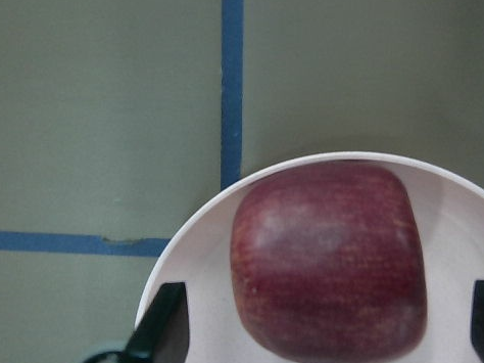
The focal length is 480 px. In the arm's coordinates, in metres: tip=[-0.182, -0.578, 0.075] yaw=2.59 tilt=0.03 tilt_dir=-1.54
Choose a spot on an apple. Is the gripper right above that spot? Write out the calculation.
Apple: at (325, 256)
Going straight down, the gripper lands at: (328, 296)
Error right in the image ~ -0.001 m
Error up in the image ~ 0.016 m
Image right, in the arm's axes = (cos(yaw), sin(yaw)) = (cos(2.59), sin(2.59)) = (-0.852, 0.524)
Image up, in the arm's axes = (-sin(yaw), cos(yaw)) = (-0.524, -0.852)
Move = error right * image right + error up * image up = -0.001 * (-0.852, 0.524) + 0.016 * (-0.524, -0.852) = (-0.008, -0.014) m
New position = tip + move = (-0.182, -0.578) + (-0.008, -0.014) = (-0.190, -0.592) m
Length of the move = sqrt((-0.008)**2 + (-0.014)**2) = 0.016 m
Lined up (within 0.02 m)? 0.016 < 0.02, so yes
